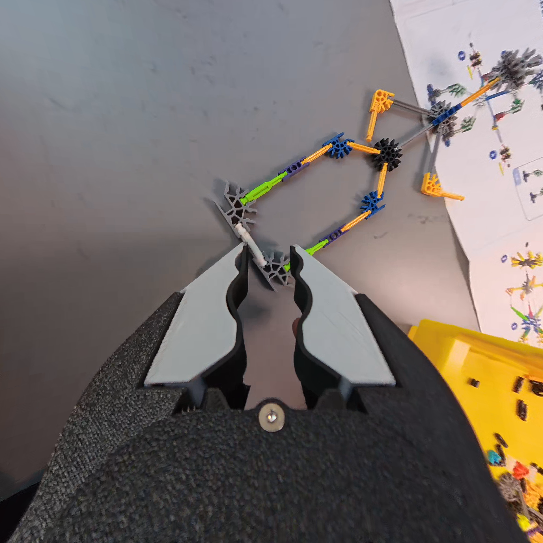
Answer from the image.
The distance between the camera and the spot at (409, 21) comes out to 6.4 in.
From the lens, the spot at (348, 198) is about 6.6 in away.
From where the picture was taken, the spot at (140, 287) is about 5.9 in away.
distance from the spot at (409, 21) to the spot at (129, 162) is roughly 8.6 in
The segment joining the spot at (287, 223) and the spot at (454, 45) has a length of 7.2 in.
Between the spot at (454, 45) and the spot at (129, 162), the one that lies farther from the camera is the spot at (454, 45).
